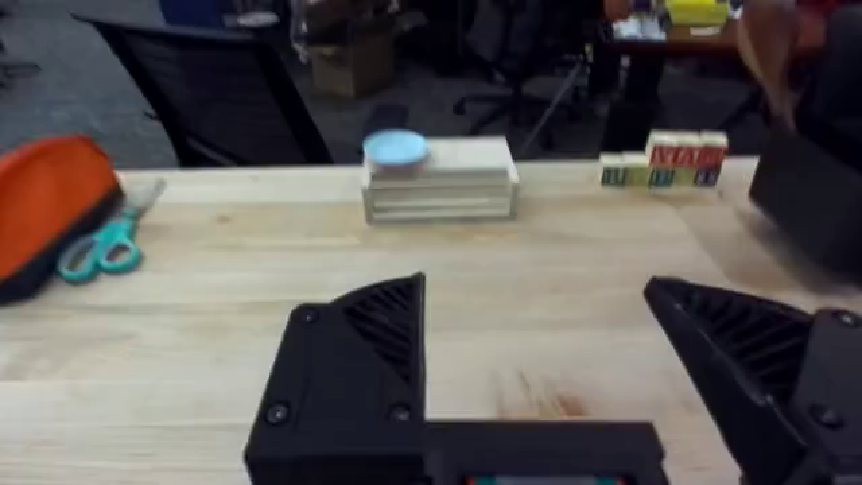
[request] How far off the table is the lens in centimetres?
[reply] 35.4 centimetres
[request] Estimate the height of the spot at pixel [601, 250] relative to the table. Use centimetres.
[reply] 0.0 centimetres
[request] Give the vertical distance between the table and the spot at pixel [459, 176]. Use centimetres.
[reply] 4.6 centimetres
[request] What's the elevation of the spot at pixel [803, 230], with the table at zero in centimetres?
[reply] 5.3 centimetres
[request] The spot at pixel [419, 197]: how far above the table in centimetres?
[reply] 2.9 centimetres
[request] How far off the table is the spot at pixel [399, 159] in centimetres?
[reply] 7.0 centimetres
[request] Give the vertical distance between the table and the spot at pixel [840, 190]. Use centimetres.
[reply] 11.1 centimetres
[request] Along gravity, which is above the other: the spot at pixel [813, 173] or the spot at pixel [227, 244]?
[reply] The spot at pixel [813, 173]
